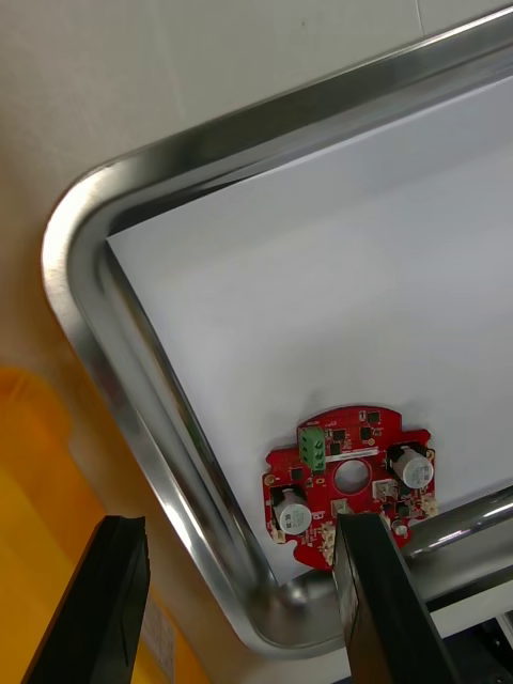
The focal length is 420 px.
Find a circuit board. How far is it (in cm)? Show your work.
Position in the image: (350, 460)
Opposite edges: (265, 511), (433, 455)
Apparent size = √((433 - 265)² + (511 - 455)²) = 177 px
Physical size ≈ 9.1 cm
Depth = focal length · physical size / apparent size = 420 · 9.1 / 177 = 21.6 cm
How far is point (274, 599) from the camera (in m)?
0.226
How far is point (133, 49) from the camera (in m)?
0.150
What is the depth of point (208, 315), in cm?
18.2
